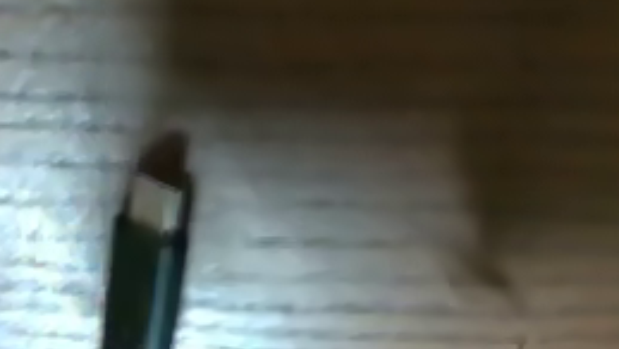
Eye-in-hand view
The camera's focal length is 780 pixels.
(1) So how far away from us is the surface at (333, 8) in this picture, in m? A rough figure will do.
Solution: Roughly 0.10 metres.
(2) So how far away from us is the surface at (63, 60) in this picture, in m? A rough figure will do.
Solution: Roughly 0.10 metres.
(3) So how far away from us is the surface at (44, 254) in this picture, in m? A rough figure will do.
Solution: Roughly 0.11 metres.
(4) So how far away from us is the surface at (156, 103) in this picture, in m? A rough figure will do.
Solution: Roughly 0.10 metres.
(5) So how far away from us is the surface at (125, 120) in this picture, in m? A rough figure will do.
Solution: Roughly 0.10 metres.
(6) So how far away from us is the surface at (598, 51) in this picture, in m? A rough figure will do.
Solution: Roughly 0.10 metres.
